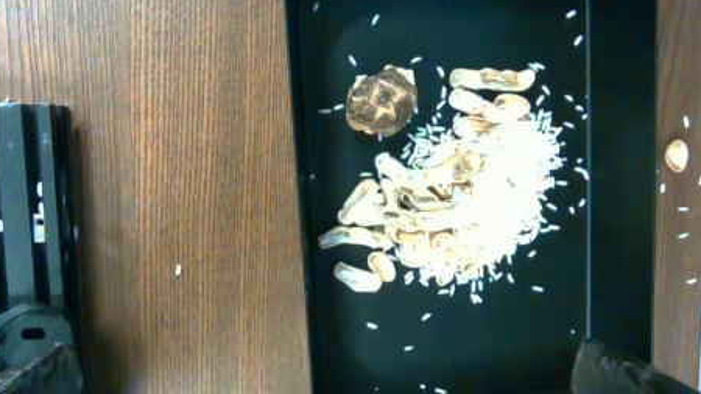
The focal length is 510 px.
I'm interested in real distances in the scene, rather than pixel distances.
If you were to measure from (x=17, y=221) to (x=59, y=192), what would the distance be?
0.078ft

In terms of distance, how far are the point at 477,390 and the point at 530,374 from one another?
3.5 cm

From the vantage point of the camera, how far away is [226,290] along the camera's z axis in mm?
279

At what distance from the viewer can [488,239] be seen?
29.5 centimetres

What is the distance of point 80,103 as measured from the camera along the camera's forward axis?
25.4cm

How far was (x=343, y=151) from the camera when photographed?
0.277 meters

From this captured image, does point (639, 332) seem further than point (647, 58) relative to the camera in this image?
Yes

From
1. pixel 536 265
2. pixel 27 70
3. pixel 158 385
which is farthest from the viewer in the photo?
pixel 536 265

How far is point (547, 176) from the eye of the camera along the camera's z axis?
298mm

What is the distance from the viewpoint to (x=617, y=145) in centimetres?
28.7

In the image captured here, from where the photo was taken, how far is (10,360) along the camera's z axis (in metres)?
0.241

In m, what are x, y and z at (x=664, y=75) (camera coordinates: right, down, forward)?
(0.188, -0.073, 0.307)

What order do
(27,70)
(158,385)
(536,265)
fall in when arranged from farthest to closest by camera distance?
(536,265) → (158,385) → (27,70)

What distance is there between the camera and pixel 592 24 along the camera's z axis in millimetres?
290

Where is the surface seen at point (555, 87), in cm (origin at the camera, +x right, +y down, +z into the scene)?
(11.7, -6.3, 29.3)

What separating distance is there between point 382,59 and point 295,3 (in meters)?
0.055

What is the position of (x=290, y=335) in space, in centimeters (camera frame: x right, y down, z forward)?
(-3.4, 7.9, 28.8)

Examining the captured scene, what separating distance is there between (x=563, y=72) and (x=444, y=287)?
141 mm

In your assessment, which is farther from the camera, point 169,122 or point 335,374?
point 335,374

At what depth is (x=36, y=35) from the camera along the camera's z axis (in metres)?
0.247

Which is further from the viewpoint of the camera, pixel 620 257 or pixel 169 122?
pixel 620 257

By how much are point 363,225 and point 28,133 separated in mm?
175

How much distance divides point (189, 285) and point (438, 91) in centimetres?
17.4
